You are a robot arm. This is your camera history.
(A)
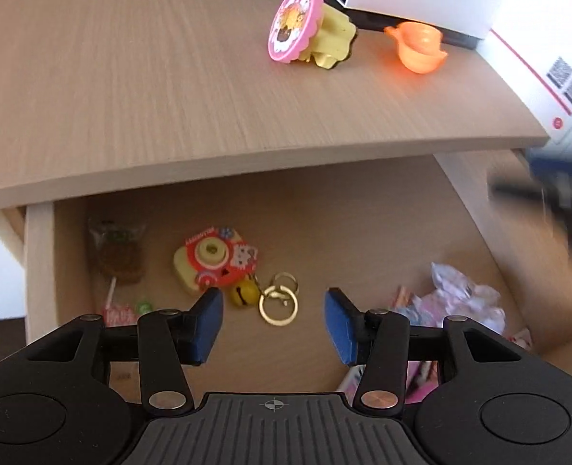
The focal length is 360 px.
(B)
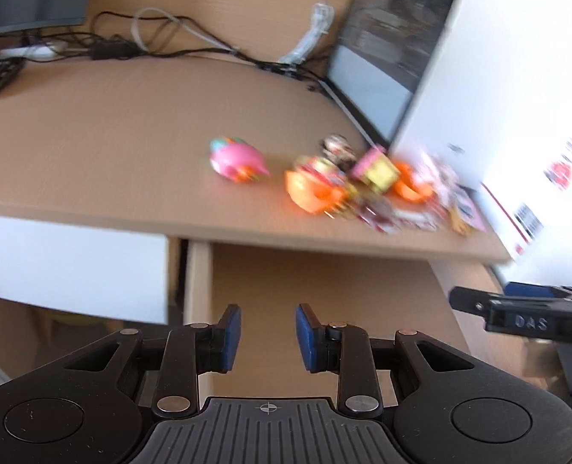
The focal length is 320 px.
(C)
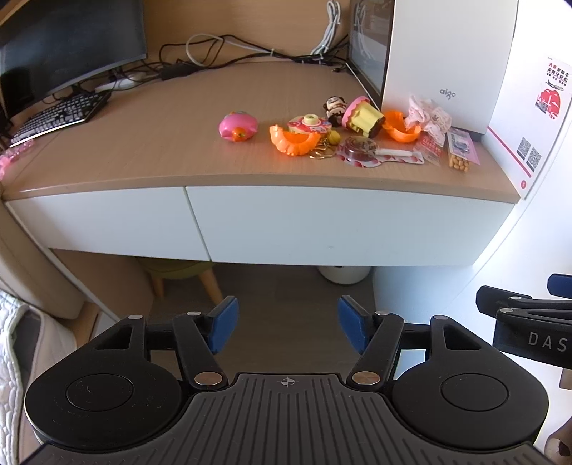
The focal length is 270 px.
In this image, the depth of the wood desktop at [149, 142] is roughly 13.9 inches.
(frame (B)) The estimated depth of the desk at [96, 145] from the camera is 12.1 inches.
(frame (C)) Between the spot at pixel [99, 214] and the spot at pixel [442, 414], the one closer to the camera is the spot at pixel [442, 414].
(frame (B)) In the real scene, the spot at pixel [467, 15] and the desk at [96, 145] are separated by 18.6 inches, point to point.
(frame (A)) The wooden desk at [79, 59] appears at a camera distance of 6.7 inches.
